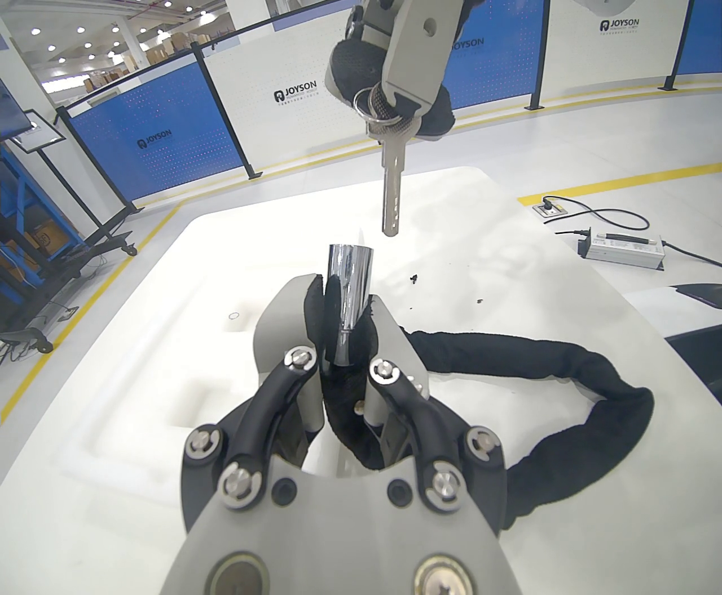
The camera depth at the point at (x=182, y=128) is 2471 millimetres.
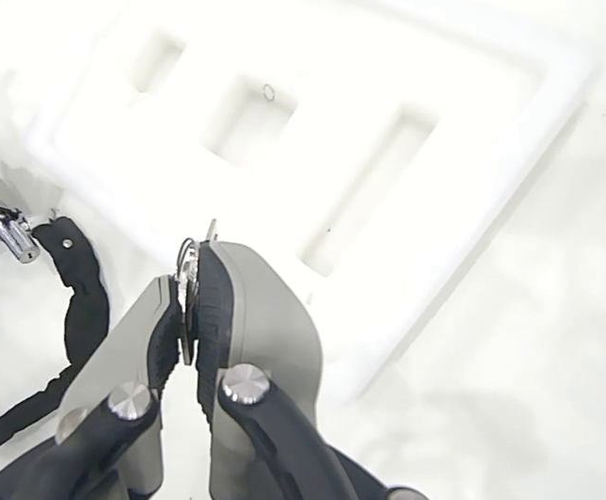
The camera depth at the point at (x=286, y=148) is 270 millimetres.
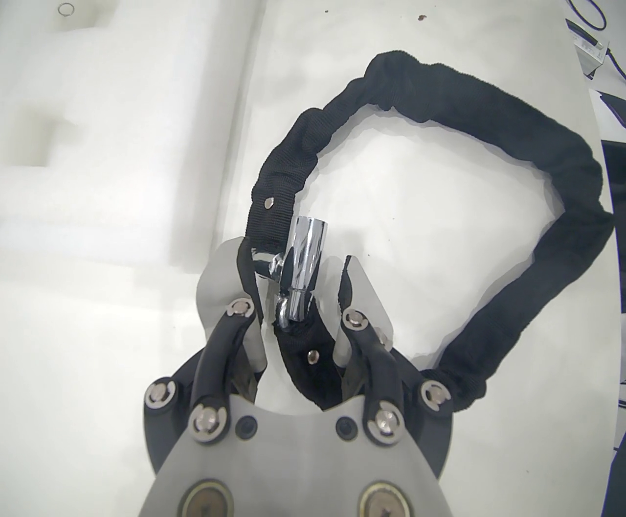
The camera depth at the point at (x=438, y=184) is 142 millimetres.
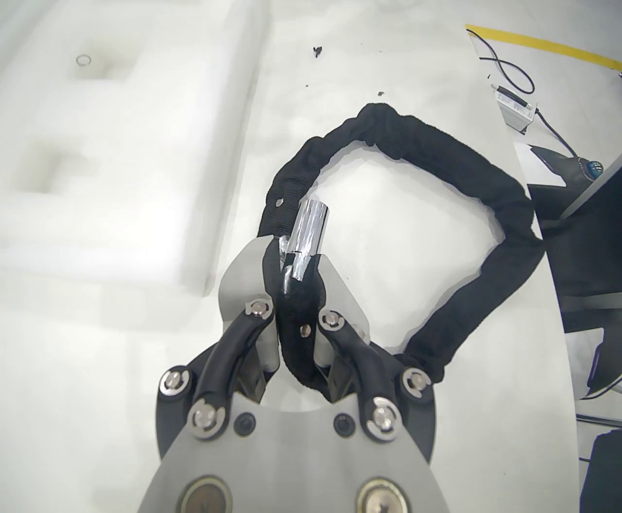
The camera depth at the point at (x=375, y=232) is 173 millimetres.
